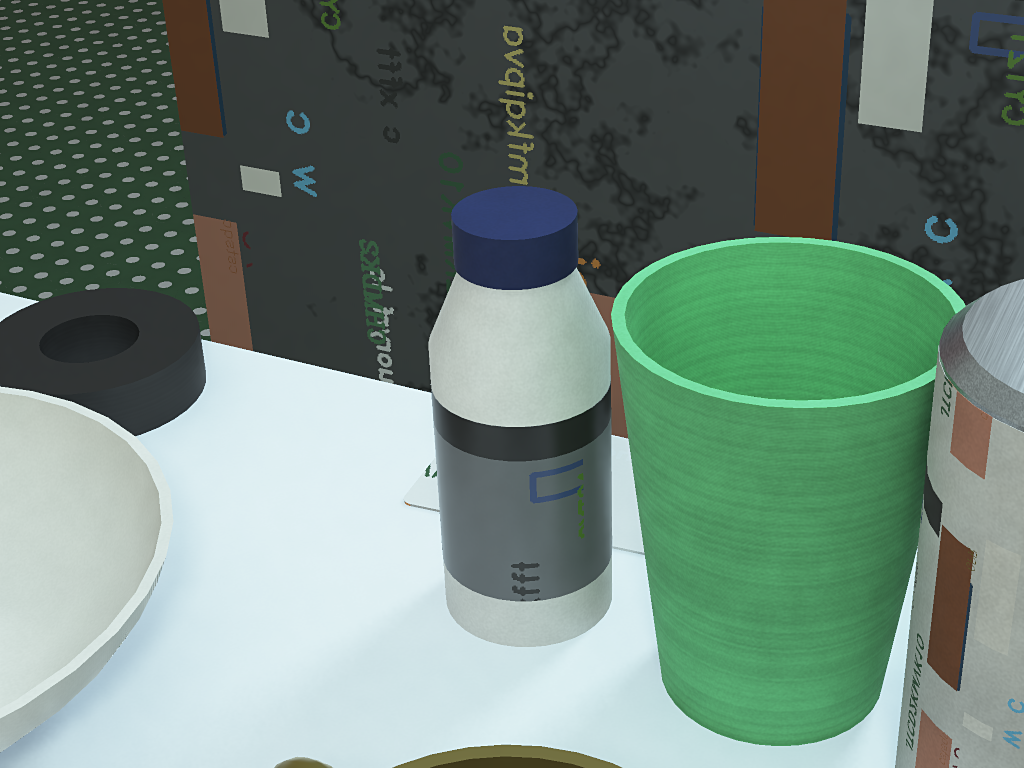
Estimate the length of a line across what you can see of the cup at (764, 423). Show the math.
Actual size: about 12.0 cm
Edges: (706, 727), (801, 238)
Size in pixels = sqrt((801 - 706)^2 + (727 - 238)^2) = 498 px
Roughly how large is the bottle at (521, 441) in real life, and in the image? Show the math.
Actual size: about 11.9 cm
Edges: (513, 186), (529, 646)
Size in pixels = sqrt((529 - 513)^2 + (646 - 186)^2) = 460 px
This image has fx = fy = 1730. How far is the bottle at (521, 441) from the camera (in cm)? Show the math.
Depth = focal length * actual size / size in pixels = 1730 * 11.9 / 460 = 44.8 cm
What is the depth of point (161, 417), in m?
0.55
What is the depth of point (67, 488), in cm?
48.4
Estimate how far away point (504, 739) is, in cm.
42.0
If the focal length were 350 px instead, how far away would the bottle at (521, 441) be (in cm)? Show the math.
Depth = focal length * actual size / size in pixels = 350 * 11.9 / 460 = 9.1 cm
